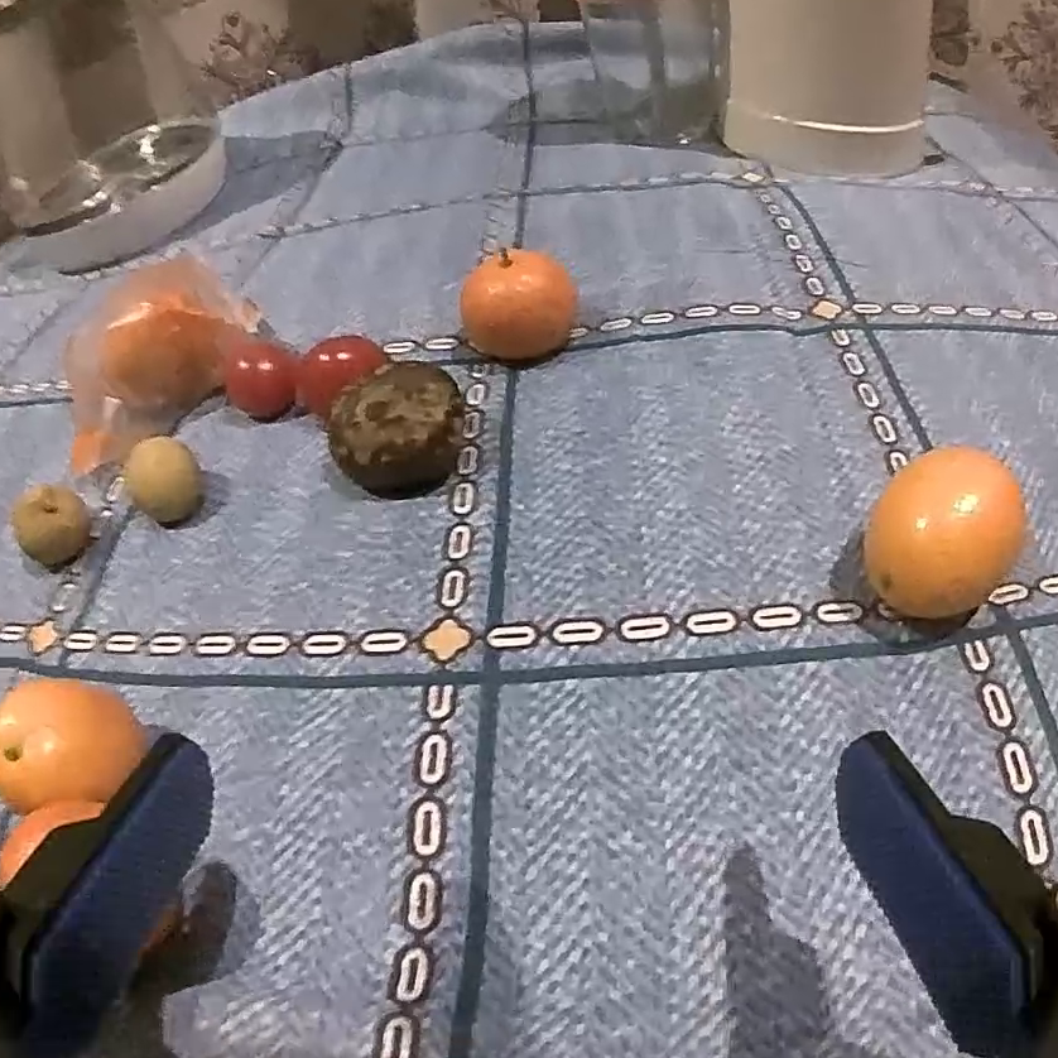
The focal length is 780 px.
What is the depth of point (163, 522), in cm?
23.5
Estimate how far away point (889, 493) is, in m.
0.17
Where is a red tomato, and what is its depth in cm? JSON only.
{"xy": [337, 360], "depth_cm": 24.3}
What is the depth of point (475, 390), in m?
0.26
